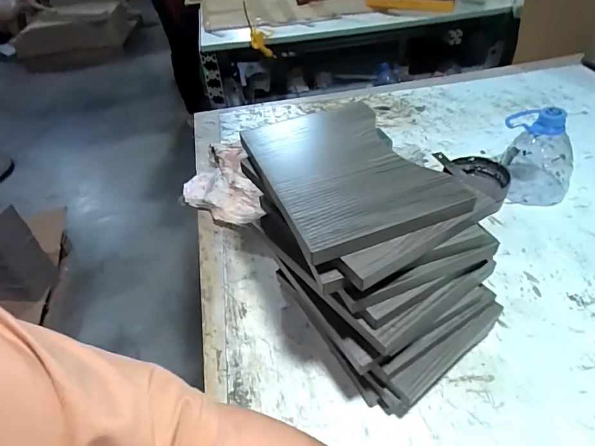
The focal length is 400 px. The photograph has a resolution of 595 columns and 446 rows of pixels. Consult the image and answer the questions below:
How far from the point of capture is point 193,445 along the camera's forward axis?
0.223 meters

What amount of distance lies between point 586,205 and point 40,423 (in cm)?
68.1

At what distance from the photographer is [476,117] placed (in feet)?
2.620

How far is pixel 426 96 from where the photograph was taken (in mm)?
856

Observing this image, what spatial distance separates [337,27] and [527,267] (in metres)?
1.220

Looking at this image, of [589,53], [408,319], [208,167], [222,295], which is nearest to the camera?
[408,319]

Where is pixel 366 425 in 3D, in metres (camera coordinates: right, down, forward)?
(0.065, 0.189, 0.376)

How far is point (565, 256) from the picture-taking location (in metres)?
0.516

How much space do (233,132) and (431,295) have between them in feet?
1.972

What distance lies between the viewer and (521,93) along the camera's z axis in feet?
2.670

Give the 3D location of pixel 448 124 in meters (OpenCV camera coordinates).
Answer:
(0.293, -0.192, 0.787)

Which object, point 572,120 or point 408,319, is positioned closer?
point 408,319

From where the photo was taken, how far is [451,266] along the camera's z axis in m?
0.343

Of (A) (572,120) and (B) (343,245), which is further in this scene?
(A) (572,120)

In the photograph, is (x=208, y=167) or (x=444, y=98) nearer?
(x=208, y=167)

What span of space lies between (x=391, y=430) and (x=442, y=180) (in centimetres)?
23.2

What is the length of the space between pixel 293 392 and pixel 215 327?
12.3 cm

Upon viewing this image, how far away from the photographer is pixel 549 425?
369 millimetres

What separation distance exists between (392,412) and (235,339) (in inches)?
7.17

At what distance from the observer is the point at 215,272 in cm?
54.7

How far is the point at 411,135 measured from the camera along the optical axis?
75.3 centimetres

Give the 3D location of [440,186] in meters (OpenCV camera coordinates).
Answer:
(0.118, -0.030, 0.332)

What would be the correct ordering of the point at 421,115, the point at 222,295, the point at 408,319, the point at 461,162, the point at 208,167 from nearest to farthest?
the point at 408,319
the point at 222,295
the point at 461,162
the point at 208,167
the point at 421,115
